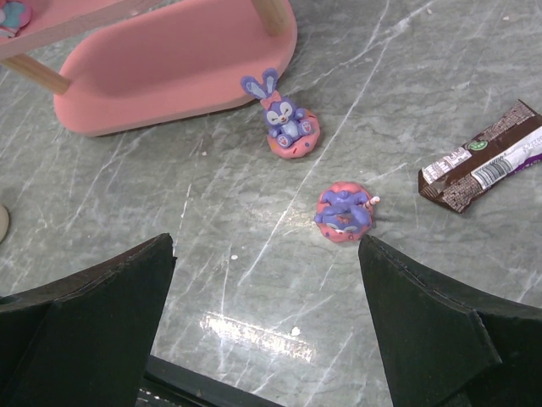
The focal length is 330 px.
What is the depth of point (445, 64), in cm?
35.5
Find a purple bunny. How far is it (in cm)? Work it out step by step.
Position in the image: (284, 122)
Opposite edges: (262, 79), (296, 139)
Size in pixels = √((296 − 262)² + (139 − 79)²) = 69 px
Physical size ≈ 7.4 cm
Distance = focal length × physical size ÷ size in pixels = 330 × 7.4 ÷ 69 = 35.4 cm
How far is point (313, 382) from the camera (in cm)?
32.8
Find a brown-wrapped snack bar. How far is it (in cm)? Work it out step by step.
Position in the image: (506, 147)
Opposite edges: (470, 140), (498, 181)
Size in pixels = √((498 − 470)² + (181 − 140)²) = 50 px
Physical size ≈ 4.5 cm
Distance = focal length × physical size ÷ size in pixels = 330 × 4.5 ÷ 50 = 29.7 cm
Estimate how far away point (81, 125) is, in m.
0.488
